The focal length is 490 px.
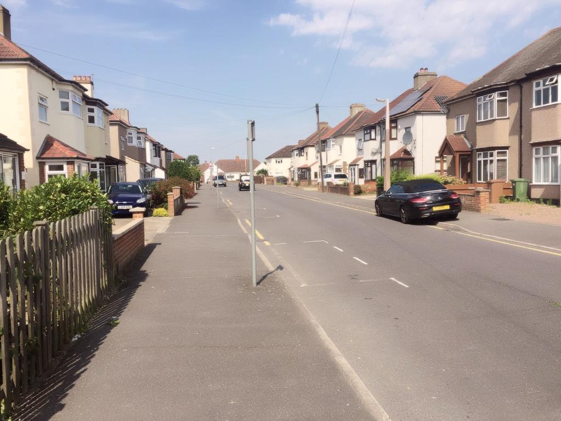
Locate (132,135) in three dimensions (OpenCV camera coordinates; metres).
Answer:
(-15.54, -7.89, 51.72)

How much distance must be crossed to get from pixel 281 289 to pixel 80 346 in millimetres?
3386

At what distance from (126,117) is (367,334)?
5846cm

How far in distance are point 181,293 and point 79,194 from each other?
213 centimetres

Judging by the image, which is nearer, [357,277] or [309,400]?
[309,400]

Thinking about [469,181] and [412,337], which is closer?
[412,337]

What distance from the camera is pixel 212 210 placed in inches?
1027

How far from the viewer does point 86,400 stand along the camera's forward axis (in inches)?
153

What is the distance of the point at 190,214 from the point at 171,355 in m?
18.7

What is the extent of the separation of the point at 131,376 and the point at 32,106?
2093cm

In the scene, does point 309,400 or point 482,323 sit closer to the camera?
point 309,400

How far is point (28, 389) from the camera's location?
3.99 m

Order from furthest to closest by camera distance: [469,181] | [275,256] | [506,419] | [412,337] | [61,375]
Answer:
[469,181] > [275,256] > [412,337] > [61,375] > [506,419]

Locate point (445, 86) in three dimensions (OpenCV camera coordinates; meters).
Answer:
(12.86, -9.64, 38.25)

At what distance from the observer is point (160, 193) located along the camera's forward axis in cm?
2455

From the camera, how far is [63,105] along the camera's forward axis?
2594 cm

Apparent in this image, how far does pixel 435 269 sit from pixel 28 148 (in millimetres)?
19257

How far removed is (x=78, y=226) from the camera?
18.7 feet

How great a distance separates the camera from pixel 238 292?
7.57 meters

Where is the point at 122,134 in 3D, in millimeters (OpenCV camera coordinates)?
(-15095, -7234, 46750)

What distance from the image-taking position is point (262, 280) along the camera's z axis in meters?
8.43

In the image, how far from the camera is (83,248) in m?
5.91

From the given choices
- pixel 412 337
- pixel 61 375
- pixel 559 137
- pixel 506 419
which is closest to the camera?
pixel 506 419
